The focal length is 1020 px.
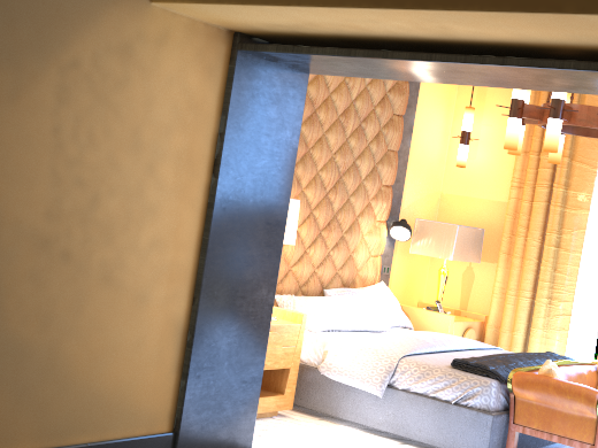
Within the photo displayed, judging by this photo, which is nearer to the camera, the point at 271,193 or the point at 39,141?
the point at 39,141

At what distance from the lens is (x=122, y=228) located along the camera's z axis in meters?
4.70

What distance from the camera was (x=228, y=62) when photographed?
5.08 m

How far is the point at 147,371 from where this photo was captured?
16.2 feet

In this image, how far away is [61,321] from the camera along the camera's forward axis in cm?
450

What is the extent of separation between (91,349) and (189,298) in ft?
2.02

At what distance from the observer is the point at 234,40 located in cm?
508

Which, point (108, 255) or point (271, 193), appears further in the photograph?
point (271, 193)

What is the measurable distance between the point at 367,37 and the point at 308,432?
2786mm

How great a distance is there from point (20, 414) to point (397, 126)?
15.3 feet

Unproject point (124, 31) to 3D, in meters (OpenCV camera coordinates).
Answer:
(-0.75, -0.84, 4.56)

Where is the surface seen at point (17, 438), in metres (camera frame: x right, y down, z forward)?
(-1.18, 0.90, 4.40)

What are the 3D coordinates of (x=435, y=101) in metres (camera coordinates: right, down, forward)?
(1.19, -1.07, 8.90)

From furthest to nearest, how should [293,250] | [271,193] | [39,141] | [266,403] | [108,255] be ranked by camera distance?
[293,250] > [266,403] > [271,193] > [108,255] > [39,141]

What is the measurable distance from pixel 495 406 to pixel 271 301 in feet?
5.23

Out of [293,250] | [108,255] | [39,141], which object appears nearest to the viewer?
[39,141]

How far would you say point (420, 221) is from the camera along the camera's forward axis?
8.49 meters

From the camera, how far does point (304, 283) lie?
766 cm

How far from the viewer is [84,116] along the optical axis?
445cm

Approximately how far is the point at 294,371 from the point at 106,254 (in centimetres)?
236

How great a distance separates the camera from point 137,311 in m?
4.84

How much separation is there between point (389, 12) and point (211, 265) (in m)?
1.77

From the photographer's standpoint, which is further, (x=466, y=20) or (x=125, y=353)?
(x=125, y=353)
